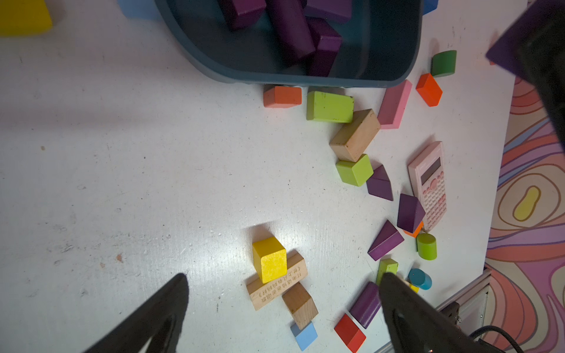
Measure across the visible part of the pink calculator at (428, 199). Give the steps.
True size ≈ 15.4 cm
Opposite edges: (425, 148), (430, 230)
Apparent size = √((430 - 425)² + (230 - 148)²) = 82 px
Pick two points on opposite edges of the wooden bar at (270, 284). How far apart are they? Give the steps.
True size ≈ 7.3 cm
Opposite edges: (251, 298), (304, 262)
Apparent size = √((304 - 251)² + (298 - 262)²) = 64 px
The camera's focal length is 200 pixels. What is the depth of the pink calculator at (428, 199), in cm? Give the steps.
Distance from the camera = focal length · true size / apparent size = 200 · 15.4 / 82 = 37.6 cm
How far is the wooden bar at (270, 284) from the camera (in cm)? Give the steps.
Distance from the camera = focal length · true size / apparent size = 200 · 7.3 / 64 = 22.8 cm
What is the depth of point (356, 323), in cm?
32.8
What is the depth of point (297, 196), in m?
0.243
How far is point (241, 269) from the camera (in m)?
0.224
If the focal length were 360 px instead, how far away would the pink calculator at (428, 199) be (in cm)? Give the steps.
Distance from the camera = focal length · true size / apparent size = 360 · 15.4 / 82 = 67.6 cm
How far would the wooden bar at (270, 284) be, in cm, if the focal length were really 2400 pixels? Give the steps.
Distance from the camera = focal length · true size / apparent size = 2400 · 7.3 / 64 = 273.8 cm
